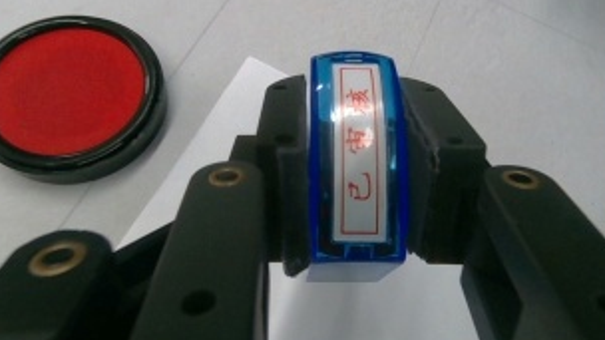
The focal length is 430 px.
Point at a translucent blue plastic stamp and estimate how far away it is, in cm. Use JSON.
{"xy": [357, 142], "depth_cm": 8.6}
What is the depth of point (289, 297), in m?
0.155
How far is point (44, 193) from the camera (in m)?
0.157
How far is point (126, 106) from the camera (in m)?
0.162
